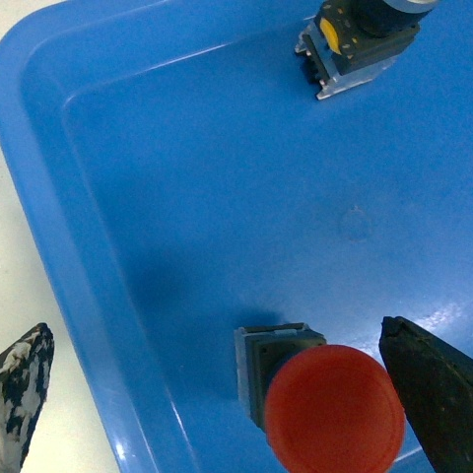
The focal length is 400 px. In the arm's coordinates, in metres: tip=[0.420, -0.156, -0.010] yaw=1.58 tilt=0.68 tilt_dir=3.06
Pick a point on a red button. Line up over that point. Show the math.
Red button: pixel (335, 406)
Going straight down, the gripper lands at: (196, 324)
Gap right in the image ~ 0.028 m
Gap up in the image ~ -0.017 m
Image right, in the arm's axes = (cos(yaw), sin(yaw)) = (cos(1.58), sin(1.58)) = (-0.009, 1.000)
Image up, in the arm's axes = (-sin(yaw), cos(yaw)) = (-1.000, -0.009)
Move = gap right * image right + gap up * image up = 0.028 * (-0.009, 1.000) + (-0.017) * (-1.000, -0.009) = (0.017, 0.028) m
New position = tip + move = (0.420, -0.156) + (0.017, 0.028) = (0.437, -0.128) m
Distance to move = sqrt(0.017**2 + 0.028**2) = 0.033 m
Lined up before moving (within 0.02 m)? 0.033 >= 0.02, so no
